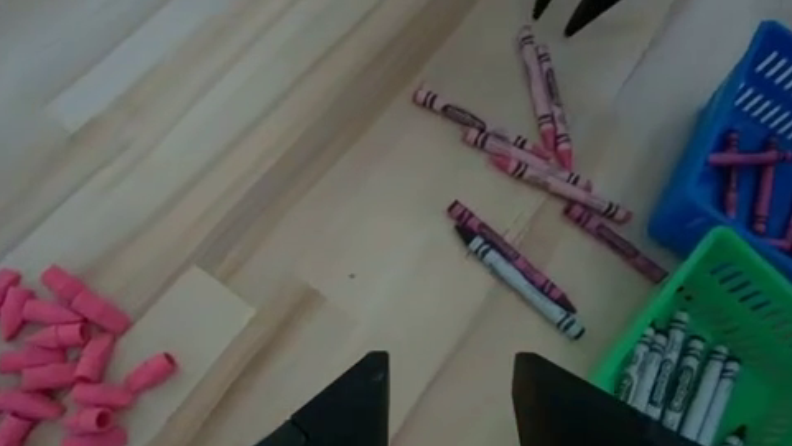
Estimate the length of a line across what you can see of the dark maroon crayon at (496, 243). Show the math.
Actual span ≈ 9.0 cm
Opposite edges: (450, 205), (575, 308)
Span in the image = √((575 − 450)² + (308 − 205)²) = 162 px
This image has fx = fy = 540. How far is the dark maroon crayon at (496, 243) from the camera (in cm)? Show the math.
Distance from the camera = focal length × actual span ÷ span in the image = 540 × 9.0 ÷ 162 = 30.0 cm
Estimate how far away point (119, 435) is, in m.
0.239
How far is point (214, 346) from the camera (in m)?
0.262
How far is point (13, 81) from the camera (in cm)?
28.5
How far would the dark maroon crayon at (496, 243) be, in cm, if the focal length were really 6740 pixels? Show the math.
Distance from the camera = focal length × actual span ÷ span in the image = 6740 × 9.0 ÷ 162 = 374.4 cm
